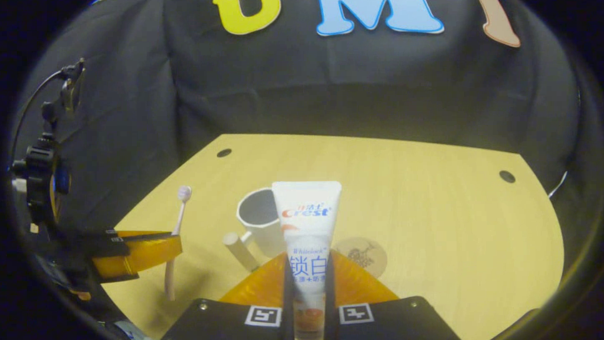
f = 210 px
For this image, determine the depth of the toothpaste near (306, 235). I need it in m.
That's 0.117 metres.

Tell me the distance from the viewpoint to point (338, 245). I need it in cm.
It's about 27.6 centimetres away.

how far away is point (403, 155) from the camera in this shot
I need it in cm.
The camera is 48.5 centimetres from point (403, 155).

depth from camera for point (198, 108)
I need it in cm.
82.5 centimetres from the camera.

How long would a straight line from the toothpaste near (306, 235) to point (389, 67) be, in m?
It comes to 0.514 metres.

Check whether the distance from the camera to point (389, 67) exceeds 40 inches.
No.

